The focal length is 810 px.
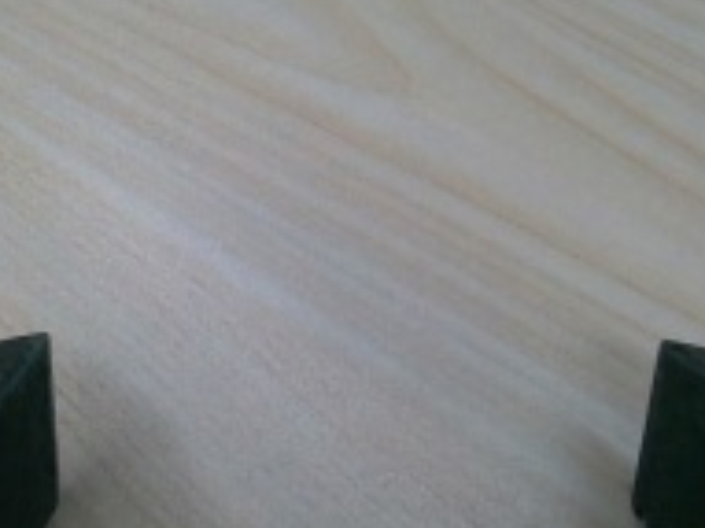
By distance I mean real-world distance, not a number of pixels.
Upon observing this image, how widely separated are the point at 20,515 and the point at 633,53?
0.430 feet

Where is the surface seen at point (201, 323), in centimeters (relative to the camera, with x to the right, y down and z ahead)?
(-2.2, 0.9, 11.5)

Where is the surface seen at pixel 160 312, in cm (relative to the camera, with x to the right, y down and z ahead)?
(-2.8, 0.7, 11.5)

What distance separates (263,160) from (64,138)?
3.4 centimetres

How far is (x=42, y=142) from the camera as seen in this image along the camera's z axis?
131 millimetres

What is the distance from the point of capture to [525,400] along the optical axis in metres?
0.11

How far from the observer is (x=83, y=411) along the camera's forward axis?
0.11 meters

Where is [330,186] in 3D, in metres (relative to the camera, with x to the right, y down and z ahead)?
(-0.004, -0.012, 0.131)

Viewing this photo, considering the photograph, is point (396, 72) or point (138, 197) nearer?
point (138, 197)

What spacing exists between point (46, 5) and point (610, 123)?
0.342ft

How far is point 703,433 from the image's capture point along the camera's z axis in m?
0.08

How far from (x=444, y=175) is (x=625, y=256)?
3.1 cm

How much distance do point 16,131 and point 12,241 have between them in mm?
23

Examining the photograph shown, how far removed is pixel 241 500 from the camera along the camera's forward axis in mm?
101

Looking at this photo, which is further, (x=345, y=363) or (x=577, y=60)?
(x=577, y=60)

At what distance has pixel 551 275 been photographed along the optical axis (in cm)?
12.6

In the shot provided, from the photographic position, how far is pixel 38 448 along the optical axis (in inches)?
3.09

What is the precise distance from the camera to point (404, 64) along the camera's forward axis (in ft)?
0.49

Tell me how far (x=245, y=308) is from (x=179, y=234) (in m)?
0.02

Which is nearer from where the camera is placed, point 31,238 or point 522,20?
point 31,238

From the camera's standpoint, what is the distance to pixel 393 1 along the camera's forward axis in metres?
0.16
